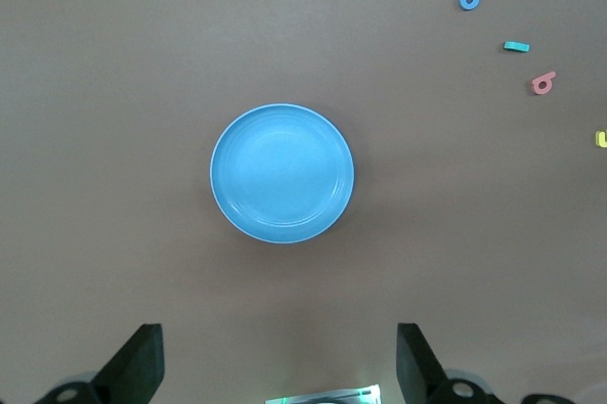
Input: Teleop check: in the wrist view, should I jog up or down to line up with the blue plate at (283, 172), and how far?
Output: Up: 4.1 cm.
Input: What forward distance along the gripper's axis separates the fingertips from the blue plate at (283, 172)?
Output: 40.4 cm.
